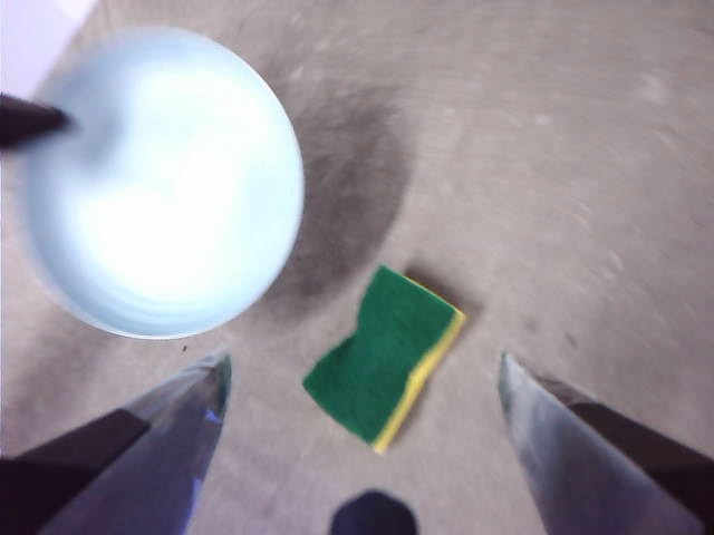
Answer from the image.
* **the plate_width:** 16.5 centimeters
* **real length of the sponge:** 10.0 centimeters
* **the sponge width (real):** 5.6 centimeters
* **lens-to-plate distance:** 31.8 centimeters
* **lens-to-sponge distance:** 31.3 centimeters
